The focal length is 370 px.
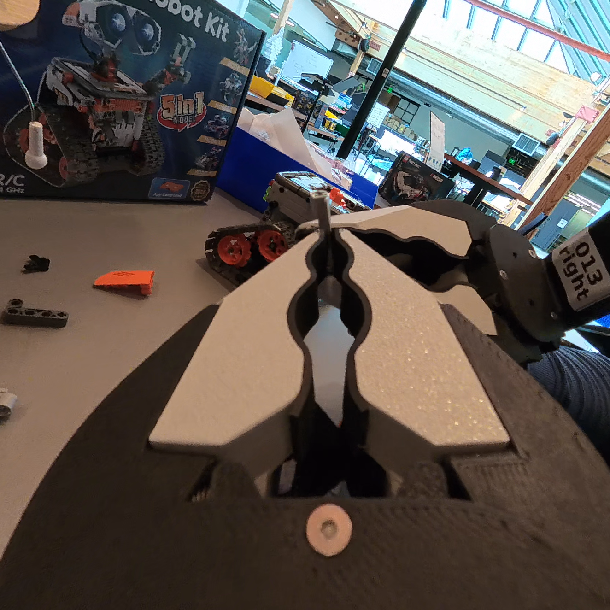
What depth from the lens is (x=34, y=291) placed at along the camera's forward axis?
0.268 metres

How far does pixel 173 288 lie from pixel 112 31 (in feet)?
0.732

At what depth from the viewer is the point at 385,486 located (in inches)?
9.32

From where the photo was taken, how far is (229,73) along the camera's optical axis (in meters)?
0.412

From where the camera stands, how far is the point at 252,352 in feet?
0.274

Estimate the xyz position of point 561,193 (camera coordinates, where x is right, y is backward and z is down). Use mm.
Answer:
(2480, -3315, -1081)

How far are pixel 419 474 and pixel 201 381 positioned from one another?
0.146 feet

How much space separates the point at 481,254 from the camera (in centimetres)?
19.6

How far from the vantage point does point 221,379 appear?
0.078 metres

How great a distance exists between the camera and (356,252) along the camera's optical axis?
11.4 centimetres

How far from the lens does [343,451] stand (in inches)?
10.39

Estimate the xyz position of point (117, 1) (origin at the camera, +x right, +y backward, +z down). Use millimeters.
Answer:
(-154, -296, -251)

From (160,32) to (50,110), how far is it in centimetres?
12.0

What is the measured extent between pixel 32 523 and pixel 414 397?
0.063 m

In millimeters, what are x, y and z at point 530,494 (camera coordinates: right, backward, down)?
(35, -57, 29)

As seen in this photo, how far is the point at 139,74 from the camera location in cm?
34.3
